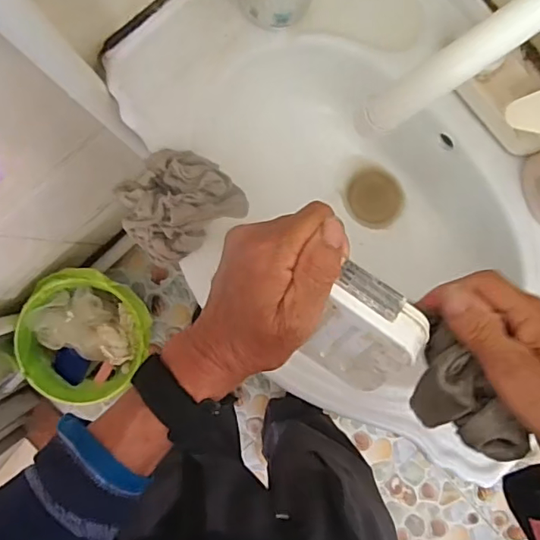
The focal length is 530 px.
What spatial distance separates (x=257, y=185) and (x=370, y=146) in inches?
6.22

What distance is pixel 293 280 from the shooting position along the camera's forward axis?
300mm

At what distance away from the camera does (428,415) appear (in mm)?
374

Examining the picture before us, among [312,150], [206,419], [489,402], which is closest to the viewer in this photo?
[489,402]

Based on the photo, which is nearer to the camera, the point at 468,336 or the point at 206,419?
the point at 468,336

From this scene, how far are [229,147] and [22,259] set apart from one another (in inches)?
22.90

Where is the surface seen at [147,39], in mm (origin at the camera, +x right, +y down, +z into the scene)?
(-120, -225, 515)

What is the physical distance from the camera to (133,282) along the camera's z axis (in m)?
1.27

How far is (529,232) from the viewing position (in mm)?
549

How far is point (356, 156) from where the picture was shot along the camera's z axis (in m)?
0.65

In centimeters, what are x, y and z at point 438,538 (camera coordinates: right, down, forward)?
(43.6, 69.5, 136.3)

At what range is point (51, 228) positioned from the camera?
3.219ft

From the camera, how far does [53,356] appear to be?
3.598 ft

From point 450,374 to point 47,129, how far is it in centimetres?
49.4

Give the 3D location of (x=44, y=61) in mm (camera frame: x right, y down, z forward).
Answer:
(-181, -167, 423)

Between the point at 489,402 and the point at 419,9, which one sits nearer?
the point at 489,402

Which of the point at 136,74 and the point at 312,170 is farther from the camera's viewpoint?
the point at 312,170

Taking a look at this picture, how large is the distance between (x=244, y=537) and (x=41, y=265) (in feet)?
2.43

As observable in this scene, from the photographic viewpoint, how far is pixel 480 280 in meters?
0.33

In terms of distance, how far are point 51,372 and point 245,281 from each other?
90.9 cm

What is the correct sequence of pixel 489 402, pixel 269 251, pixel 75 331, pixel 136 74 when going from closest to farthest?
1. pixel 269 251
2. pixel 489 402
3. pixel 136 74
4. pixel 75 331

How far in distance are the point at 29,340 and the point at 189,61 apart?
72.4 centimetres

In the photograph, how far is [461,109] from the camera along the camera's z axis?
0.55 m
